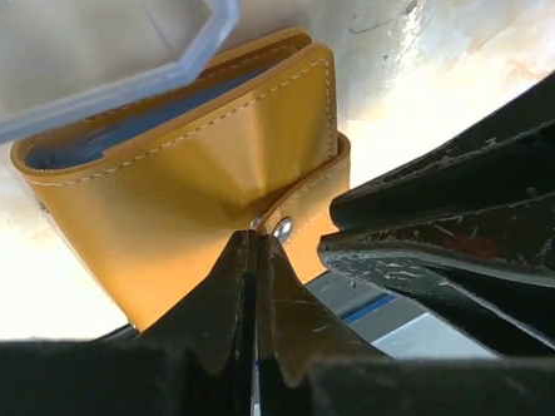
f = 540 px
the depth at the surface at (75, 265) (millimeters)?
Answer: I'd estimate 163 millimeters.
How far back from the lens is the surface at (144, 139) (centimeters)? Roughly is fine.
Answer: The surface at (144, 139) sits about 11 centimeters away.
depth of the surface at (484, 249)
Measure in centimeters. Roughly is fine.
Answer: About 10 centimeters from the camera.
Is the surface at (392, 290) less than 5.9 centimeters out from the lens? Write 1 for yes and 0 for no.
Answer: 0
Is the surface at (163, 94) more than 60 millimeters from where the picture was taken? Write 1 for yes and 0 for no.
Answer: 1
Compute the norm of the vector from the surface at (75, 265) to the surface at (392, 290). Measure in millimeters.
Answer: 94 millimeters
